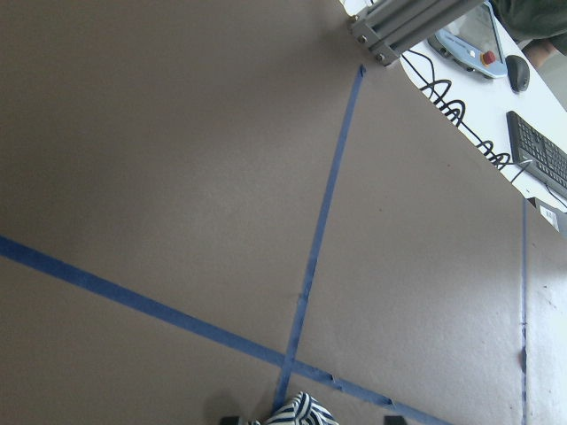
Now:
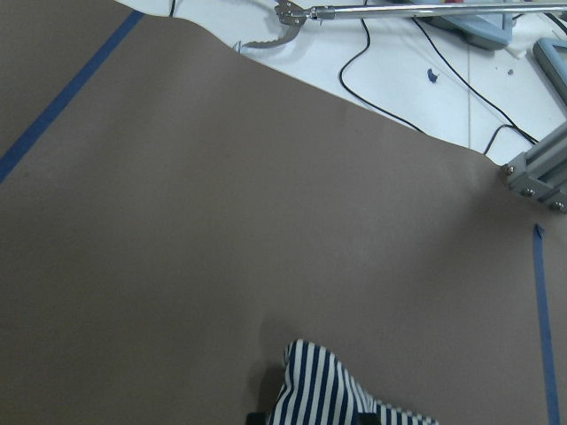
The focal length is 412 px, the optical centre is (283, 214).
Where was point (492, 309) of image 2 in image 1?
[311, 105]
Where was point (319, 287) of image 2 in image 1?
[181, 38]
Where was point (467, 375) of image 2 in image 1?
[281, 136]
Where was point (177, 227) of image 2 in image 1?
out of view
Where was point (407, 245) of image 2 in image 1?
[261, 39]
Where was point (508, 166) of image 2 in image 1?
[354, 16]
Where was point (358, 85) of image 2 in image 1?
out of view
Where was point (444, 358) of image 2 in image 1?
[267, 120]
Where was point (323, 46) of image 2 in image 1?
out of view
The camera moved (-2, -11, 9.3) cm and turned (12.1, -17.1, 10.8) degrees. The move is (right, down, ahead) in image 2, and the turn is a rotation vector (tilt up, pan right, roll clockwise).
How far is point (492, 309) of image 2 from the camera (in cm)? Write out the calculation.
In image 1: (311, 105)
Lens distortion: small
Without the rotation = (311, 105) rotated by (-12.1, 17.1, -10.8) degrees = (423, 176)
Parallax in y = 176 - 309 = -133 px
Pixels from centre = 176 - 214 = -38 px
Depth = (focal length · move down - pixels from centre · move ahead) / parallax = (412 · (-11) - (-38) · 9.3) / (-133) = (-4532 - (-353.4)) / (-133) = -4178.6 / (-133) = 31.4 cm
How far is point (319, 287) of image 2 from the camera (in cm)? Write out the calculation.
In image 1: (181, 38)
Lens distortion: small
Without the rotation = (181, 38) rotated by (-12.1, 17.1, -10.8) degrees = (288, 147)
Parallax in y = 147 - 287 = -140 px
Pixels from centre = 147 - 214 = -67 px
Depth = (focal length · move down - pixels from centre · move ahead) / parallax = (412 · (-11) - (-67) · 9.3) / (-140) = (-4532 - (-623.1)) / (-140) = -3908.9 / (-140) = 27.9 cm
